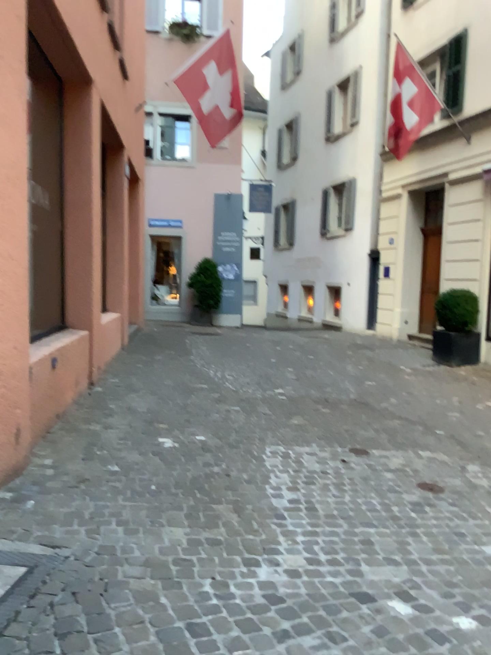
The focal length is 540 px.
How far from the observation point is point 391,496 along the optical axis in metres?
3.67

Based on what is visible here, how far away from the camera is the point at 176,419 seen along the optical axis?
4.99 m

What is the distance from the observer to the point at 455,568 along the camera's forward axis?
2.75 m

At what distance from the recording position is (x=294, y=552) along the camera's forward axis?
8.95ft

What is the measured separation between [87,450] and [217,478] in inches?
39.7

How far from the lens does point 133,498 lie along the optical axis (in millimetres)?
3174

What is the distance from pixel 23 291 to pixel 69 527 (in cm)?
139

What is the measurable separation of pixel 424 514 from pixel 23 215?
309 centimetres

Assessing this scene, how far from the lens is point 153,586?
2270 mm

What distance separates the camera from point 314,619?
217 cm

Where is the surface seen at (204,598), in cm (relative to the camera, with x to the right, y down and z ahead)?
(-16, 114, 222)

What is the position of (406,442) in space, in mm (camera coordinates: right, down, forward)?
(1488, 1122, 4965)

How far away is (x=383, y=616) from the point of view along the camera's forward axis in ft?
7.40

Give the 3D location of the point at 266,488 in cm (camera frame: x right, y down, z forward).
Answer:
(14, 111, 357)

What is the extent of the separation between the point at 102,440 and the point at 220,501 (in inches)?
52.8

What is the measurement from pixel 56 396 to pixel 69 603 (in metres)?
2.57

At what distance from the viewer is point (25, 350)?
3318 mm
